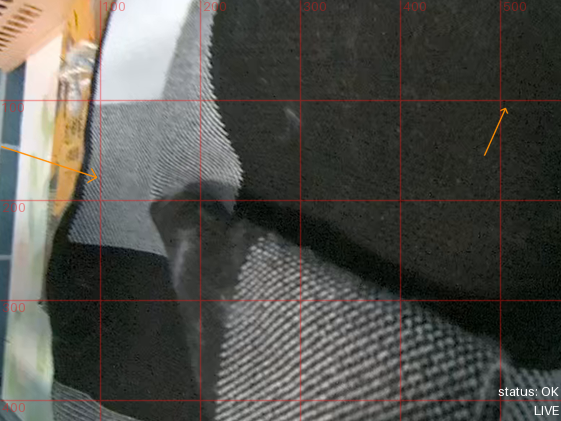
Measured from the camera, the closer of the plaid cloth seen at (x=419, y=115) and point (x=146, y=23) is the plaid cloth seen at (x=419, y=115).
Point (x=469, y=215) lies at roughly 100 mm from the camera.
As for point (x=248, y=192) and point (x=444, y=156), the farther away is point (x=248, y=192).
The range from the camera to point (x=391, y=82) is 114 mm.
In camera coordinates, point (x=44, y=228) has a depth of 532 mm.
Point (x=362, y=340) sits 109 mm from the camera.
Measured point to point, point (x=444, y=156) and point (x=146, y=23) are 223 mm apart.
